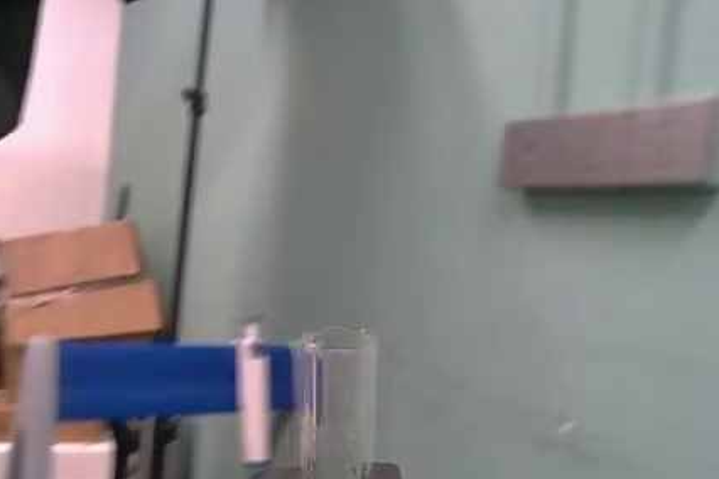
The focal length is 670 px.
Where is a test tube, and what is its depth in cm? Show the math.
Location: (343, 469)
Opposite edges: (302, 474), (367, 474)
Size in pixels = 367 − 302 = 65 px
Actual size ≈ 1.5 cm
Distance = focal length × actual size / size in pixels = 670 × 1.5 / 65 = 15.5 cm
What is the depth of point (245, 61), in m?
1.63
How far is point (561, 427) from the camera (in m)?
0.81
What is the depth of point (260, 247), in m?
1.50
